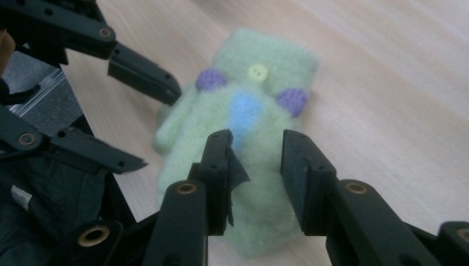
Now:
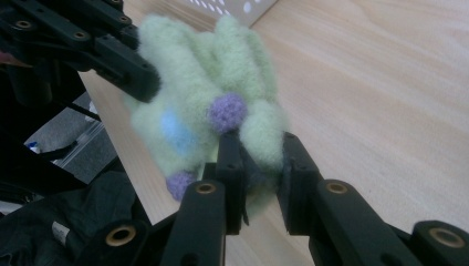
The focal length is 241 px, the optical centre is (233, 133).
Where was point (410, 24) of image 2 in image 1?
out of view
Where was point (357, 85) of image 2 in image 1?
[379, 69]
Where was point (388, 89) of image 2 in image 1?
[415, 77]
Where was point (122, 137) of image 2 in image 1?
[91, 101]
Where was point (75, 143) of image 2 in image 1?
[38, 87]
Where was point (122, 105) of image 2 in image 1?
[90, 59]
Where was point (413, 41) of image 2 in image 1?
[453, 20]
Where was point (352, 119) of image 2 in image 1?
[369, 109]
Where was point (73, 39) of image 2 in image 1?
moved
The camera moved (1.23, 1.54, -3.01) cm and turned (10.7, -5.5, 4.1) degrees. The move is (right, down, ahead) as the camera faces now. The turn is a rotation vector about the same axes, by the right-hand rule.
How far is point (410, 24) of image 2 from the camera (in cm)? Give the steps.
In image 1: out of view, so can't triangulate
Depth ≈ 18.0 cm
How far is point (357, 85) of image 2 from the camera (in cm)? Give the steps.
In image 1: (379, 69)
Lens distortion: small
Without the rotation = (379, 69) rotated by (-10.7, 5.5, -4.1) degrees = (403, 102)
Parallax in x = 403 - 357 = 46 px
Pixels from centre = 403 - 233 = 170 px
Depth = (focal length × move right - pixels from centre × move ahead) / parallax = (241 × 1.23 - 170 × (-3.01)) / 46 = (296.43 - (-511.7)) / 46 = 808.13 / 46 = 17.6 cm
